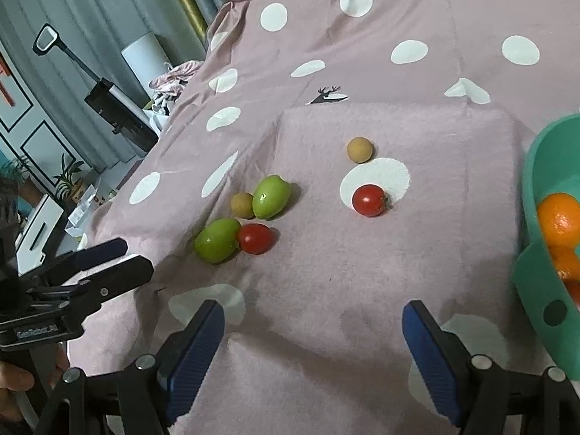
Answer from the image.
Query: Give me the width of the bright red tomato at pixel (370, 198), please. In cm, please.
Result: approx. 2.9 centimetres
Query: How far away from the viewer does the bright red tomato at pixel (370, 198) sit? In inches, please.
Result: approx. 9.0 inches
